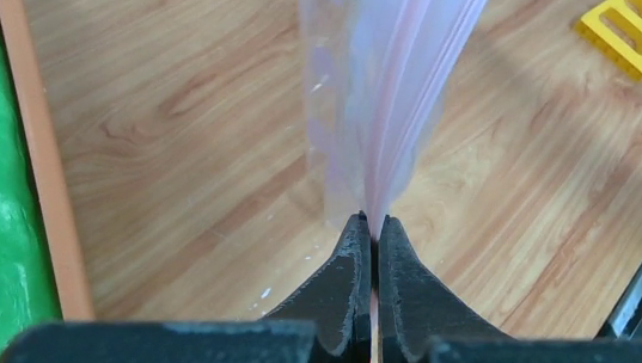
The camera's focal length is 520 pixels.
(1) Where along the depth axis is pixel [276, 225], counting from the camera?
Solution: 38.3 cm
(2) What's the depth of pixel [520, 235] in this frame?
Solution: 42.8 cm
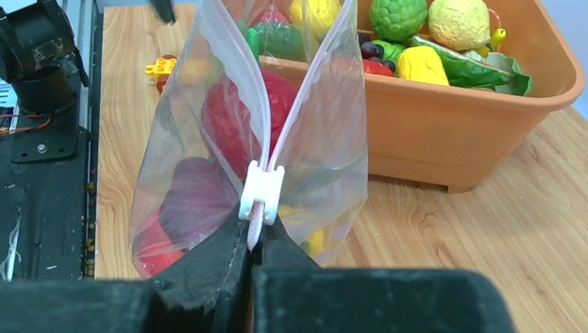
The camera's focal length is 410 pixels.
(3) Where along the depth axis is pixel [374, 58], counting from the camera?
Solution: 49.4 cm
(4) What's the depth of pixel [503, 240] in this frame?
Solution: 47.2 cm
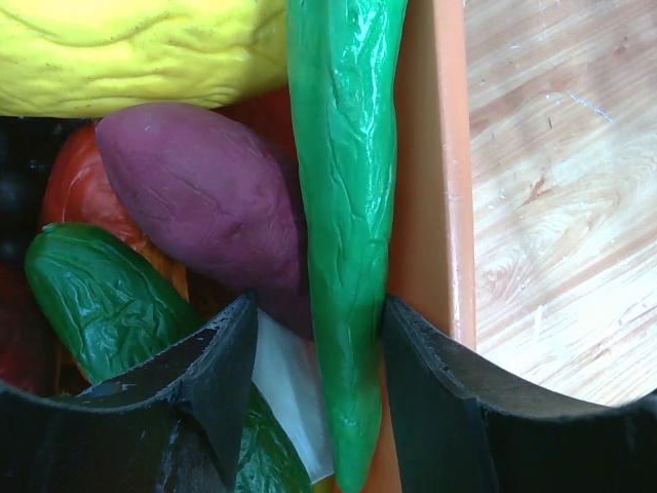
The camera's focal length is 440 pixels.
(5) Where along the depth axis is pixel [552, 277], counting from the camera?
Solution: 32.3 cm
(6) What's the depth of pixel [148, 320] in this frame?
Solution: 11.6 cm
